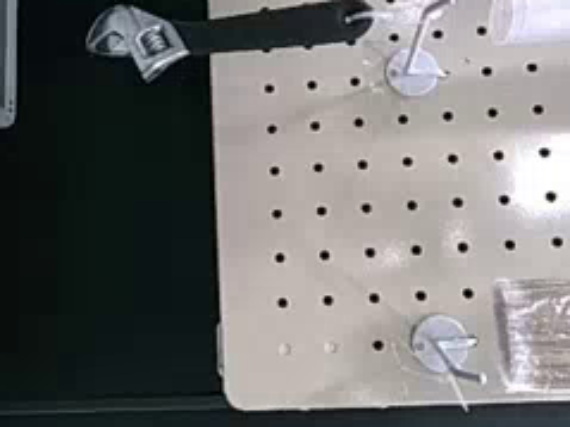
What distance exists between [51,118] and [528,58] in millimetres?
409

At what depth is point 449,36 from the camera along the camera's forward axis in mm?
373

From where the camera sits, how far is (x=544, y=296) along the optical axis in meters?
0.282

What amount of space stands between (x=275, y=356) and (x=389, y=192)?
0.437ft

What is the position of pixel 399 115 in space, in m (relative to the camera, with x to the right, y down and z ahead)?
(0.077, -0.067, 0.365)

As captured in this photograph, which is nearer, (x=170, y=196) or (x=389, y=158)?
(x=389, y=158)

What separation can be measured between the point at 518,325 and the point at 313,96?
0.631 ft

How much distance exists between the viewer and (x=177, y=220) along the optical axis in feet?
1.518

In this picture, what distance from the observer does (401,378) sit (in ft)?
1.112

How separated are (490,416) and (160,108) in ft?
1.229

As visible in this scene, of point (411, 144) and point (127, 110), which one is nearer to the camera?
point (411, 144)

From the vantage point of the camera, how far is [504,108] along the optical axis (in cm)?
36.6

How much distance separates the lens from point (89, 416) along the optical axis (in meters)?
0.433

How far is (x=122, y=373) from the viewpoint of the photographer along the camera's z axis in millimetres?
449

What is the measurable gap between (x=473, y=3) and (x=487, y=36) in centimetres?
2.7

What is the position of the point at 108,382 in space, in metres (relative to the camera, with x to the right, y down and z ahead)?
(-0.159, 0.152, 0.449)

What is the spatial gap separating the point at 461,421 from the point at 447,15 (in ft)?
0.978

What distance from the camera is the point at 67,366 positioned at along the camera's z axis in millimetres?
454

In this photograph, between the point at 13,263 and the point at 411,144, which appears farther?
the point at 13,263

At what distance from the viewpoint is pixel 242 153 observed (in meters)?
0.360

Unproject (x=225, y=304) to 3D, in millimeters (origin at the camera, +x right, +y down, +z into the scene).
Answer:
(-41, 61, 345)
